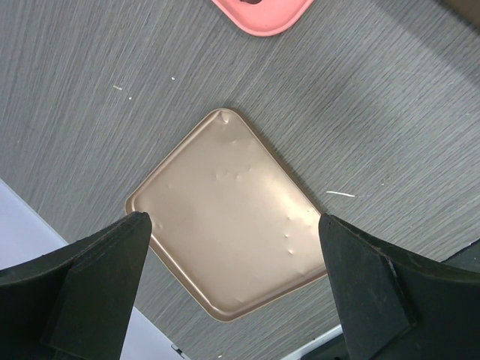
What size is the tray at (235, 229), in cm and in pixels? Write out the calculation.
True size ≈ 18.9 cm
Opposite edges: (172, 152), (286, 293)
Size in the image = √((286 − 172)² + (293 − 152)²) = 181 px
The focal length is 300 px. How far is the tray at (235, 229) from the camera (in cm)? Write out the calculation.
Depth = focal length × true size / size in the image = 300 × 18.9 / 181 = 31.3 cm
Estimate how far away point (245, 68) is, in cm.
25.2
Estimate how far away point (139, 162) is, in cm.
32.3
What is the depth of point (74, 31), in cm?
29.7
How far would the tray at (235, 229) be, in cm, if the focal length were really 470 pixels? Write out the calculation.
Depth = focal length × true size / size in the image = 470 × 18.9 / 181 = 49.1 cm
